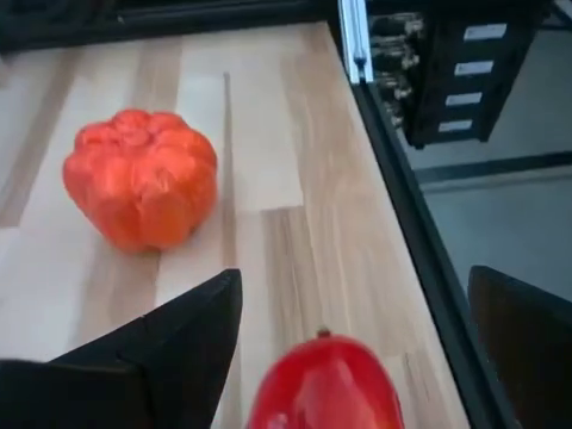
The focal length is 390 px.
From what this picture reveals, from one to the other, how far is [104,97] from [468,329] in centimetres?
33.3

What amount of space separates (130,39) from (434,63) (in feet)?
1.04

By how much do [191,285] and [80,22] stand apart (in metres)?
0.31

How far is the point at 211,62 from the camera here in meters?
0.37

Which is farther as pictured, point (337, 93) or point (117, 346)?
point (337, 93)

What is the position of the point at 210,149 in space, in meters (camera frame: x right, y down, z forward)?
(-0.043, -0.037, 0.227)

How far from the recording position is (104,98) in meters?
0.34

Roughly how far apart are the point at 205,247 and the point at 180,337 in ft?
0.55

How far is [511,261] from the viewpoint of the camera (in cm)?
101.7

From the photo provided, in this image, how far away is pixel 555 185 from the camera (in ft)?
3.84

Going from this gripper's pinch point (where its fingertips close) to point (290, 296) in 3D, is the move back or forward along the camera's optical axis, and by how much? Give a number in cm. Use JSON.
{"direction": "forward", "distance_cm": 10.4}

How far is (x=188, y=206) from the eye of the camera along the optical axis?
0.21 metres

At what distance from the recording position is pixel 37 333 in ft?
0.69

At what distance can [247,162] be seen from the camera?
0.916 feet

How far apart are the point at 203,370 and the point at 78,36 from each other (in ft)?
1.35

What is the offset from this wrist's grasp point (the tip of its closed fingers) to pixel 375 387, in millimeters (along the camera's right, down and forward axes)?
(14, 44, 30)

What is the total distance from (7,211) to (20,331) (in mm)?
95

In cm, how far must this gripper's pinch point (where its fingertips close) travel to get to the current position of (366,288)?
10.8

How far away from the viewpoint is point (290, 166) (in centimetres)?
27.5

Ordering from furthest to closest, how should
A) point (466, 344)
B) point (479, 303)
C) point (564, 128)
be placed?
point (564, 128)
point (466, 344)
point (479, 303)

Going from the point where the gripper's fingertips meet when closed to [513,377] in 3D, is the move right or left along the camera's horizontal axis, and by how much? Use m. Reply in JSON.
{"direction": "right", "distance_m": 0.031}

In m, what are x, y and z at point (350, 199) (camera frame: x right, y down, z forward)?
(0.043, -0.010, 0.251)

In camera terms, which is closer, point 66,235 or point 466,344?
point 466,344

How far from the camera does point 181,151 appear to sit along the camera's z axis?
0.678ft

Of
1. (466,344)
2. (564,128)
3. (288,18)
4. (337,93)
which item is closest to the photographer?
(466,344)

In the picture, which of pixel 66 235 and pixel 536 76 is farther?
pixel 536 76

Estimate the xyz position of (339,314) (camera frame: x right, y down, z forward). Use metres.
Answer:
(0.029, 0.053, 0.203)
